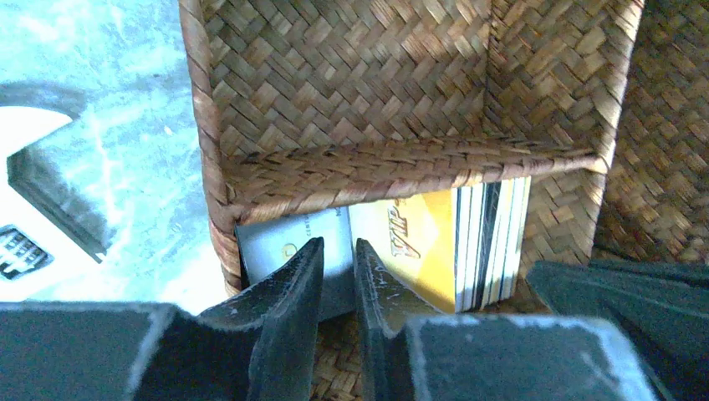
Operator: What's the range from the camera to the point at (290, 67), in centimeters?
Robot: approximately 17.0 cm
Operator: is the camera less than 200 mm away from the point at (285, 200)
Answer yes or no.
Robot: yes
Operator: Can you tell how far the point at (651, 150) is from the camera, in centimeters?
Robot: approximately 23.6 cm
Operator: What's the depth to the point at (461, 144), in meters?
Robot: approximately 0.188 m
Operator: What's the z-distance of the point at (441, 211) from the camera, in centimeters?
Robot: approximately 17.7 cm
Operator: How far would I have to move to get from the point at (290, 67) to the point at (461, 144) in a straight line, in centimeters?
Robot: approximately 9.4 cm
